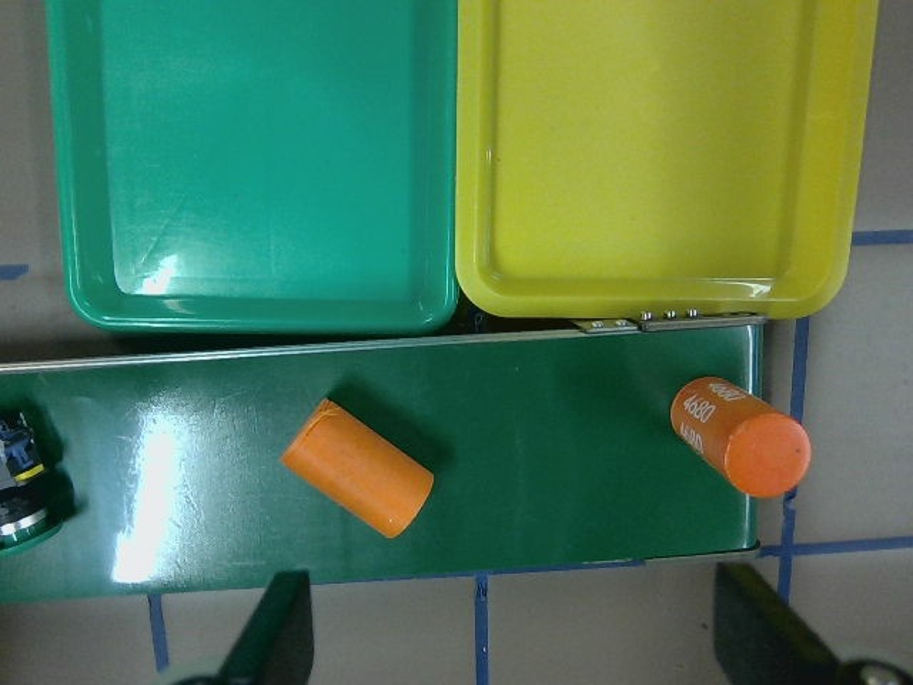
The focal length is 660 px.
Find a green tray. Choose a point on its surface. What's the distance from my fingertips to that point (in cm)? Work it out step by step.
Where the fingertips would meet: pixel (508, 581), depth ≈ 16.0 cm
Green tray: pixel (254, 150), depth ≈ 43.7 cm
Forward = object depth - fingertip depth = 43.7 - 16.0 = 27.7 cm
Right of the fingertips ≈ -14.7 cm
Down from the fingertips ≈ -18.4 cm
Straight-line distance = √(forward² + right² + down²) = √(27.7² + (-14.7)² + (-18.4)²) = 36.4 cm
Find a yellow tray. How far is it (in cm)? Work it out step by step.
Location: (661, 150)
Edges: (458, 159), (859, 159)
Size in pixels = 859 - 458 = 401 px
Real size ≈ 26.3 cm
Distance = focal length × real size / size in pixels = 660 × 26.3 / 401 = 43.3 cm
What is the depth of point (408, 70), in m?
0.433
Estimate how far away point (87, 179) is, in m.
0.424
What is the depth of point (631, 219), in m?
0.459
